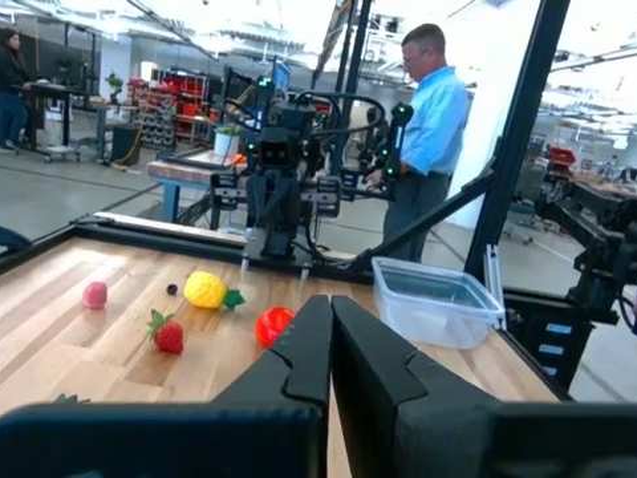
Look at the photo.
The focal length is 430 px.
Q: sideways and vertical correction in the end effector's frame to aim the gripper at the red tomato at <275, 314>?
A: Left 3.8 centimetres, down 19.6 centimetres.
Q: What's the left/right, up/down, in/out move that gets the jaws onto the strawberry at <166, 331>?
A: Left 15.4 centimetres, down 19.4 centimetres, forward 30.9 centimetres.
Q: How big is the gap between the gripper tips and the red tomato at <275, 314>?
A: 40.5 centimetres.
